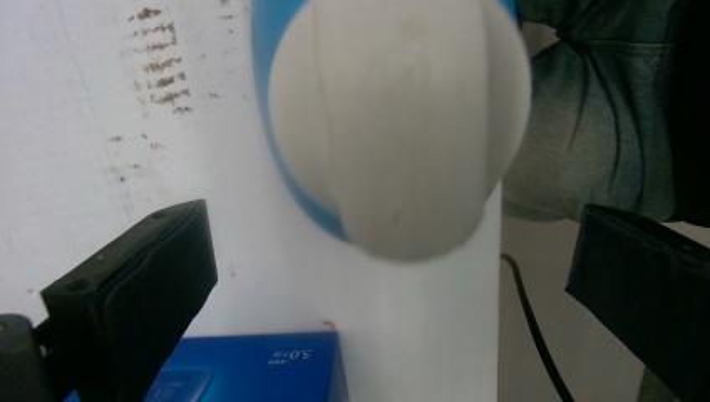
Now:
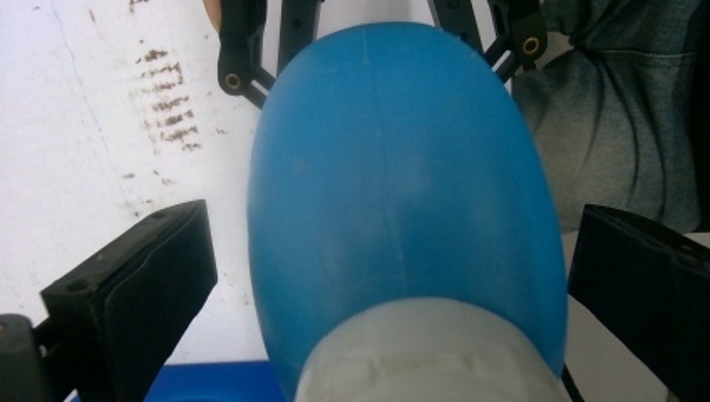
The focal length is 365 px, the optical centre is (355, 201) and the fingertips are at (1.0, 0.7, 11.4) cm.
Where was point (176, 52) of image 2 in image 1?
[170, 11]
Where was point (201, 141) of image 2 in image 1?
[193, 105]
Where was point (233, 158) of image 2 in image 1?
[225, 124]
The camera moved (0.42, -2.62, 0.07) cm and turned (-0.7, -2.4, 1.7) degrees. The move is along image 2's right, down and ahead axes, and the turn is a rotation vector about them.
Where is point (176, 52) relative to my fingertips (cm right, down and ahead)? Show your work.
Same point in image 1: (170, 11)
Lens distortion: small
With the camera's turn undone = (170, 11) rotated by (0.7, 2.4, -1.7) degrees = (182, 15)
Shift in y = 15 - 52 = -37 px
Pixels from centre = 15 - 201 = -186 px
Depth = (focal length * move down - pixels from centre * move ahead) / shift = (365 * (-2.62) - (-186) * 0.07) / (-37) = (-956.3 - (-13.02)) / (-37) = -943.28 / (-37) = 25.5 cm
Right of the camera = (x - centre x) * depth / focal length = (176 - 355) * 25.5 / 365 = -12.5 cm
Down from the camera = (y - centre y) * depth / focal length = (52 - 201) * 25.5 / 365 = -10.4 cm
From the fingertips = (right, down, depth) - fingertips = (-12.5, -10.4, 25.5) - (1.0, 0.7, 11.4) = (-13.5, -11.1, 14.1) cm
Would closing now pinch that exact spot? no
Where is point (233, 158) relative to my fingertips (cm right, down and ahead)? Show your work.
Same point in image 1: (225, 124)
Lens distortion: small
With the camera's turn undone = (225, 124) rotated by (0.7, 2.4, -1.7) degrees = (239, 124)
Shift in y = 124 - 158 = -34 px
Pixels from centre = 124 - 201 = -77 px
Depth = (focal length * move down - pixels from centre * move ahead) / shift = (365 * (-2.62) - (-77) * 0.07) / (-34) = (-956.3 - (-5.39)) / (-34) = -950.91 / (-34) = 28.0 cm
Right of the camera = (x - centre x) * depth / focal length = (233 - 355) * 28.0 / 365 = -9.4 cm
Down from the camera = (y - centre y) * depth / focal length = (158 - 201) * 28.0 / 365 = -3.3 cm
From the fingertips = (right, down, depth) - fingertips = (-9.4, -3.3, 28.0) - (1.0, 0.7, 11.4) = (-10.4, -4.0, 16.6) cm
Would closing now pinch that exact spot? no
